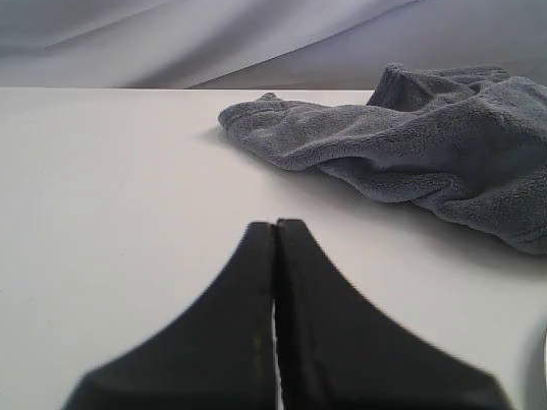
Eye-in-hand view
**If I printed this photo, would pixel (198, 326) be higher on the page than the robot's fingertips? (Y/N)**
N.

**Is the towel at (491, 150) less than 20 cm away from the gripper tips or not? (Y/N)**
N.

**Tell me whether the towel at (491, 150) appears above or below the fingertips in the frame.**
Above.

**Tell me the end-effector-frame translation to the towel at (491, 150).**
17.2 cm right; 7.3 cm down; 27.0 cm forward.

